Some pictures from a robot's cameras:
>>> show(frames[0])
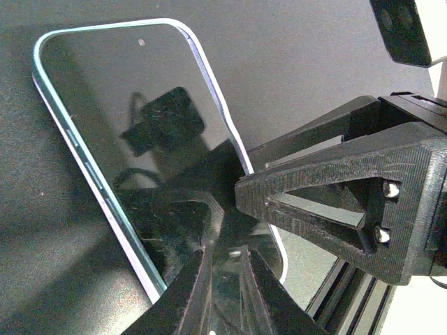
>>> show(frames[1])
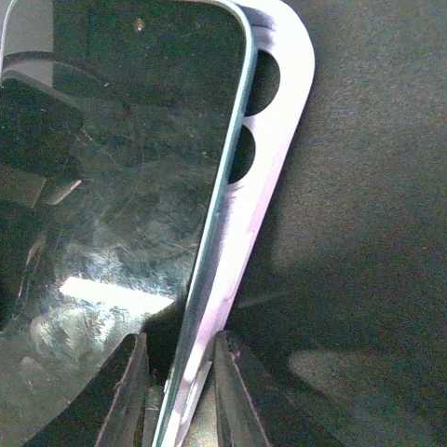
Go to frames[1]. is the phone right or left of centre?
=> left
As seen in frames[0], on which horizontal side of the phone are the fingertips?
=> right
